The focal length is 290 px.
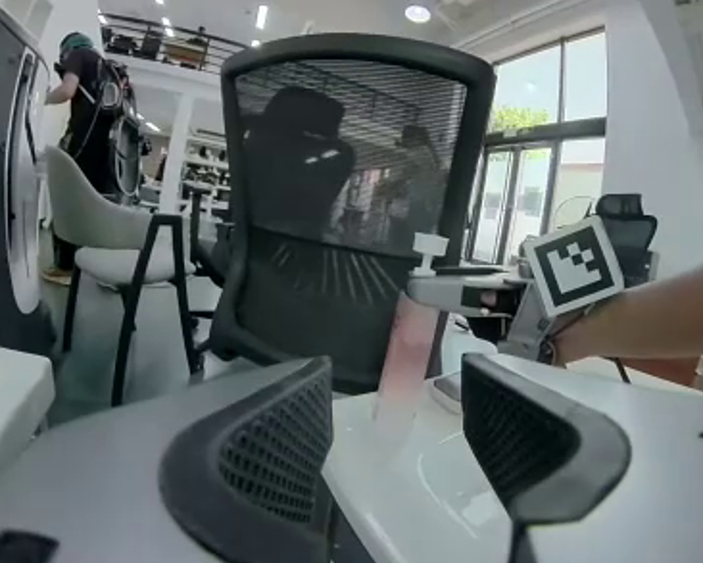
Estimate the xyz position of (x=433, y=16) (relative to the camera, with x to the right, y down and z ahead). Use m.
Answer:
(1.586, -5.534, 4.319)

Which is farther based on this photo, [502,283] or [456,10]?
[456,10]

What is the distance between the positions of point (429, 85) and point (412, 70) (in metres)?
0.03

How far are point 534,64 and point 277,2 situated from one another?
5420 millimetres

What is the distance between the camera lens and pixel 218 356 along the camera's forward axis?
1.958 feet

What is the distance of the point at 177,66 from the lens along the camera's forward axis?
4.14m

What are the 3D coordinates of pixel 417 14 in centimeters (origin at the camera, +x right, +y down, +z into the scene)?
(115.1, -513.4, 401.2)

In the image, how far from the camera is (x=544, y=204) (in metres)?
3.91

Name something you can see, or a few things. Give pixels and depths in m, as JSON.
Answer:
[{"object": "bottle", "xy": [400, 356], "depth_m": 0.323}]

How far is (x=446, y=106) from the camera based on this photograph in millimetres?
330

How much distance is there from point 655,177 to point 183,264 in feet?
14.68

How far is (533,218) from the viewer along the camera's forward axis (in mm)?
4164

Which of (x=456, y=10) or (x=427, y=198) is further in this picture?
(x=456, y=10)

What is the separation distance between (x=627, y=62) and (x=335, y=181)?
15.832 feet

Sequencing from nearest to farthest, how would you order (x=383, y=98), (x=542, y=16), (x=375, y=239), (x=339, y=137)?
(x=383, y=98) < (x=339, y=137) < (x=375, y=239) < (x=542, y=16)

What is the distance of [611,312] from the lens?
0.623 feet

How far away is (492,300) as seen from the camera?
0.820 ft

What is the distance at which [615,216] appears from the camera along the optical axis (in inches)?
53.79
